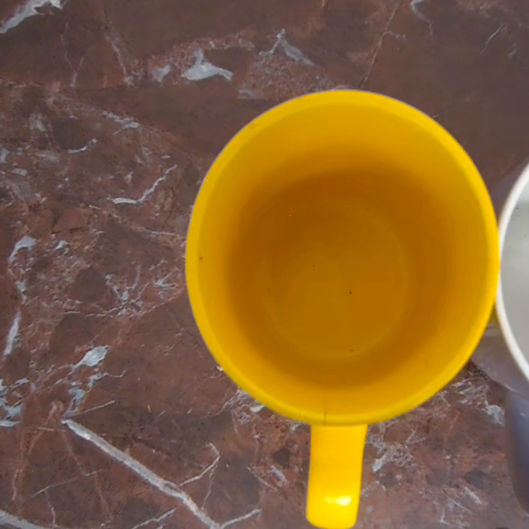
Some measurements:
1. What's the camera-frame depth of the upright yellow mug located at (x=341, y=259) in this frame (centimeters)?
21 centimeters
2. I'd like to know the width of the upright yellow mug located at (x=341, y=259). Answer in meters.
0.08 meters
